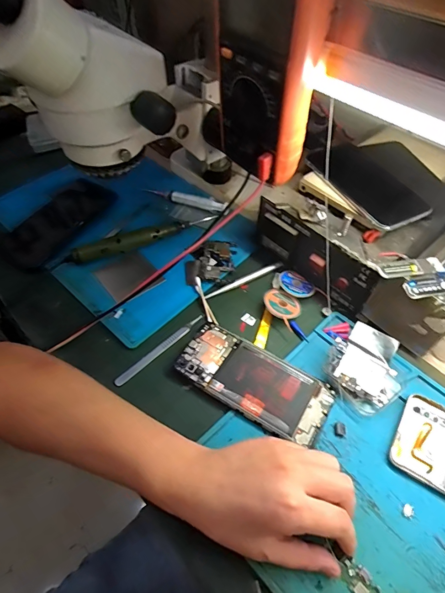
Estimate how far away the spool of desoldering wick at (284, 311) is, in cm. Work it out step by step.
Opposite edges: (265, 293), (296, 318)
Real span across the line of sight ~ 4.8 cm
Span in the image = sqrt((296 - 265)**2 + (318 - 293)**2) = 40 px
Focal length ~ 360 px
Depth = focal length * real span / span in the image = 360 * 4.8 / 40 = 43.2 cm
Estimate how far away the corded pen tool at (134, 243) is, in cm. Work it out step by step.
Opposite edges: (58, 262), (217, 217)
Real span across the line of sight ~ 22.2 cm
Span in the image = sqrt((217 - 58)**2 + (262 - 217)**2) = 165 px
Depth = focal length * real span / span in the image = 360 * 22.2 / 165 = 48.4 cm
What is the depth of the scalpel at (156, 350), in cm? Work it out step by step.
Opposite edges: (115, 385), (202, 315)
Real span across the line of sight ~ 12.5 cm
Span in the image = sqrt((202 - 115)**2 + (385 - 315)**2) = 112 px
Depth = focal length * real span / span in the image = 360 * 12.5 / 112 = 40.2 cm
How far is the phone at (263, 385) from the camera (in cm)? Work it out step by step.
Opposite edges: (184, 347), (323, 424)
Real span across the line of sight ~ 16.3 cm
Span in the image = sqrt((323 - 184)**2 + (424 - 347)**2) = 159 px
Depth = focal length * real span / span in the image = 360 * 16.3 / 159 = 36.9 cm
